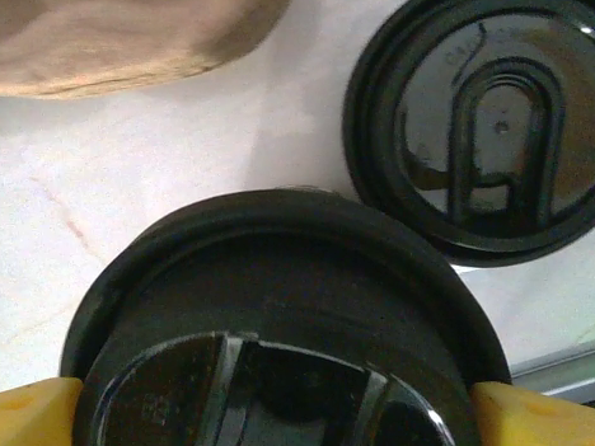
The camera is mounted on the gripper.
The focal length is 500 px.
> What's the camera's distance to the spot at pixel (54, 311)? Reply in plain English.
The distance from the camera to the spot at pixel (54, 311) comes out to 8.6 in.
> distance from camera to the takeout coffee at pixel (273, 381)? Reply in plain English.
In this image, the depth of the takeout coffee at pixel (273, 381) is roughly 3.2 in.
> The spot at pixel (294, 374) is less than 5.8 in from camera, true?
Yes
> Judge whether the spot at pixel (523, 352) lies more than 4 in away from the camera.
Yes
> Where along the depth axis is the spot at pixel (233, 148), counting from the camera? Reply in plain English.
The depth of the spot at pixel (233, 148) is 7.7 in.
> Which one is closer up, the spot at pixel (122, 334) or the spot at pixel (307, 127)? Reply in plain English.
Looking at the spot at pixel (122, 334) and the spot at pixel (307, 127), what sits nearer the lens is the spot at pixel (122, 334).
> dist the spot at pixel (233, 148) to the takeout coffee at pixel (273, 381)? Reply in plain English.
As the crow flies, the spot at pixel (233, 148) to the takeout coffee at pixel (273, 381) is 5.0 in.
